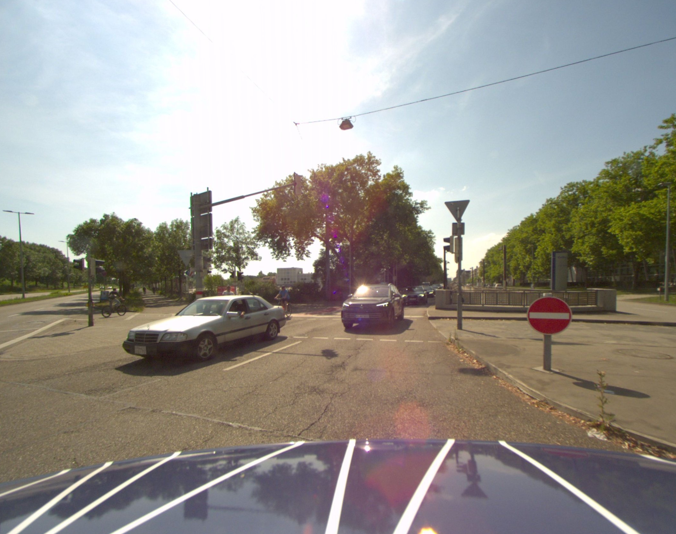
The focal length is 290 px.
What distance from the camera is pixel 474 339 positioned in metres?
8.32

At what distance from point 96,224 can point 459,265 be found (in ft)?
105

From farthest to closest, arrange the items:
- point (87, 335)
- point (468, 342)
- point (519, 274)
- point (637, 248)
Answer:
point (519, 274) > point (637, 248) > point (87, 335) > point (468, 342)

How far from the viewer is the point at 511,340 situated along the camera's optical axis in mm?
7894

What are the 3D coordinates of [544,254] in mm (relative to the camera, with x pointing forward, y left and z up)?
(47329, -34537, 2080)

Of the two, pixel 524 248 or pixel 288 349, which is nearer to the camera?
pixel 288 349

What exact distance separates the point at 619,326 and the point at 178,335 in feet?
46.5

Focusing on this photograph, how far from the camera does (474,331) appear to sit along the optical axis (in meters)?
9.58

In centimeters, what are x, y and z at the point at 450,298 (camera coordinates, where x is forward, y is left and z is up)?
(1550, -615, -174)

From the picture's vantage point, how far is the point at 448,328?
10.3 metres

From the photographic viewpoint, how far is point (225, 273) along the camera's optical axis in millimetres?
27100

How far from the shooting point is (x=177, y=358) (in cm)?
583

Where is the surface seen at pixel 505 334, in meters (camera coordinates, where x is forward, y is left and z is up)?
(8.91, -5.39, -2.16)

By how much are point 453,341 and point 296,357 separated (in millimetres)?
3961

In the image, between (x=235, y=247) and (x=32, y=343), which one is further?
(x=235, y=247)

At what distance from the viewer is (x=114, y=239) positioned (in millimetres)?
26808

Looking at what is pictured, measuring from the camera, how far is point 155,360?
5877 millimetres

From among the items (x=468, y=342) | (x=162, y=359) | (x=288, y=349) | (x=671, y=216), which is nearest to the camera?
(x=162, y=359)

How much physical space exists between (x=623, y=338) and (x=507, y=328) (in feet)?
10.0

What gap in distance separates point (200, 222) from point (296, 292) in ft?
53.4

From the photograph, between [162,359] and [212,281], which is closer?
[162,359]

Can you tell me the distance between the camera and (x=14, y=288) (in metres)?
72.7

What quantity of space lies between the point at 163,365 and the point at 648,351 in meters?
10.6
